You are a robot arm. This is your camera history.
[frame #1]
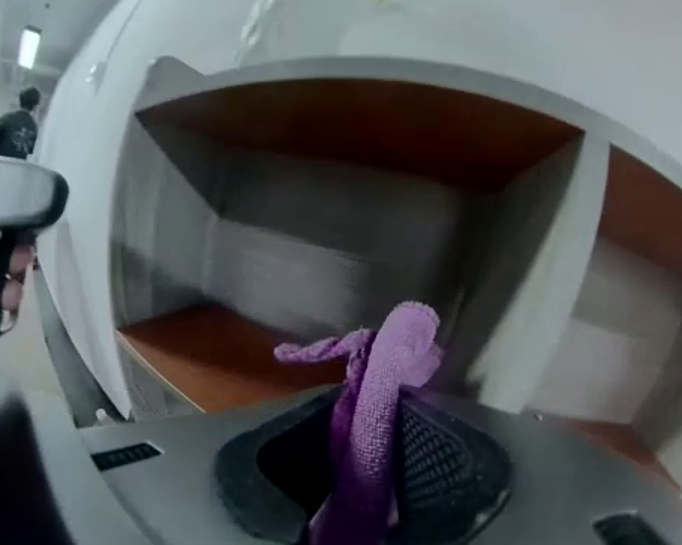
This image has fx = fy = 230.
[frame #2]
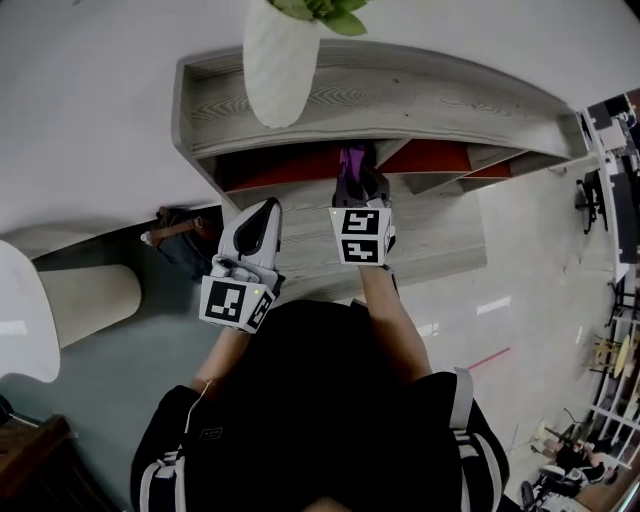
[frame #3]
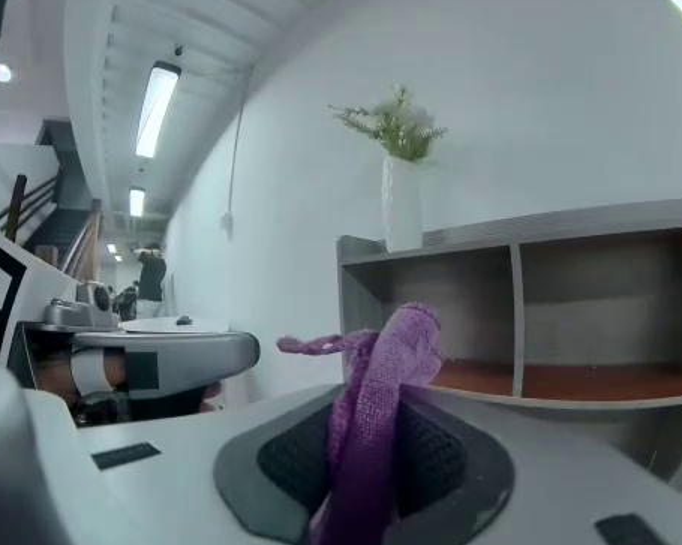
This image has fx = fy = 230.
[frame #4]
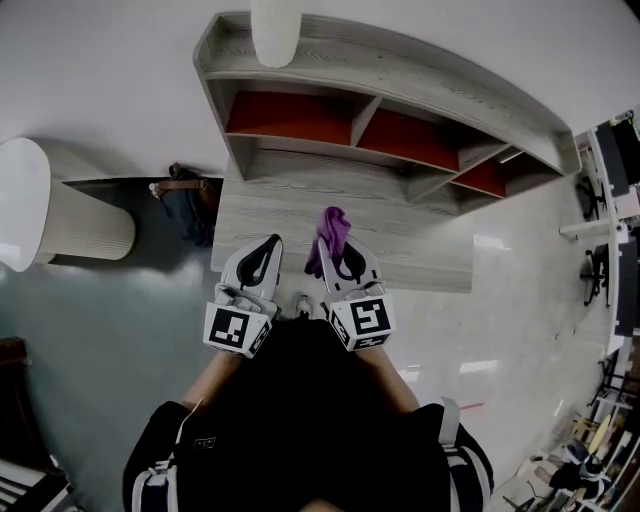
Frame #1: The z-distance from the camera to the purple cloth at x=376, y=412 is 7.6 centimetres.
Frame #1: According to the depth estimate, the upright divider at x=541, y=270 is 7.0 centimetres from the camera.
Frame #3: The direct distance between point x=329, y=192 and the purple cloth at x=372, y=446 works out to 66.5 centimetres.
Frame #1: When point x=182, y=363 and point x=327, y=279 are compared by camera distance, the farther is point x=327, y=279.
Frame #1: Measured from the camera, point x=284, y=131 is 15.8 centimetres away.
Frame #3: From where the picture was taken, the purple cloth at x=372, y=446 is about 7.5 centimetres away.
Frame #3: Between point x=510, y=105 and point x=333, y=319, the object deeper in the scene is point x=333, y=319.
